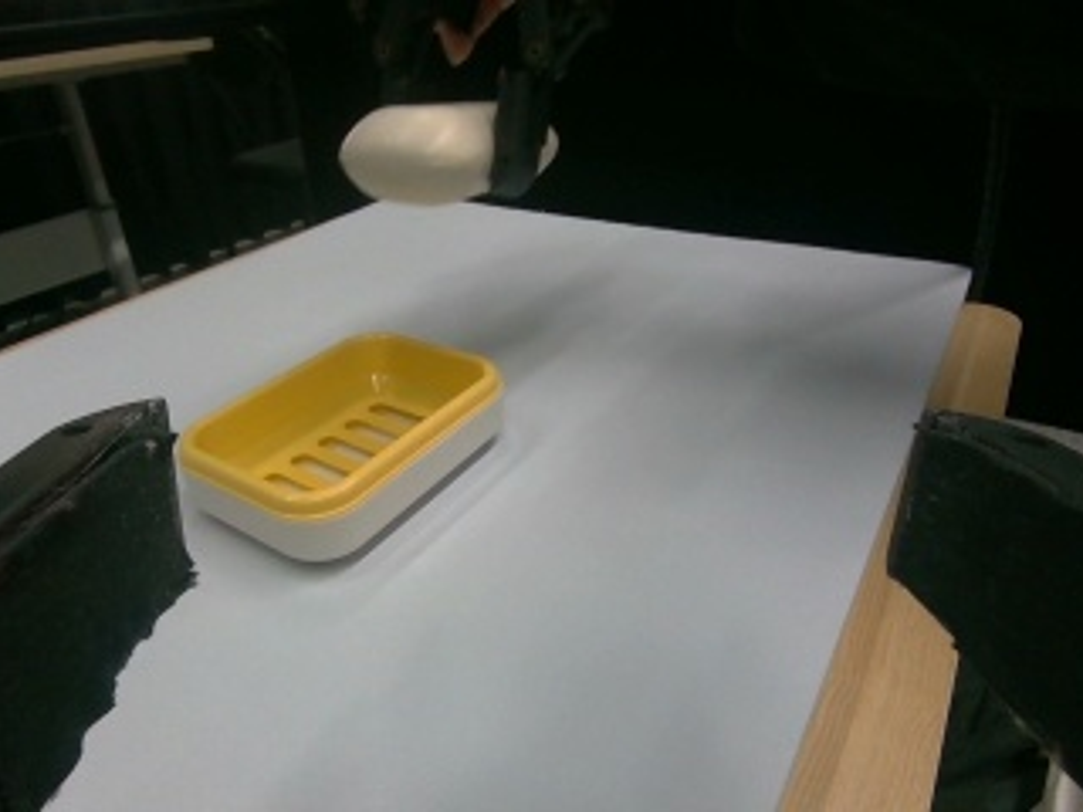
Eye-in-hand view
[request] The yellow soap dish less wide than 8 cm? (yes/no)
[reply] No.
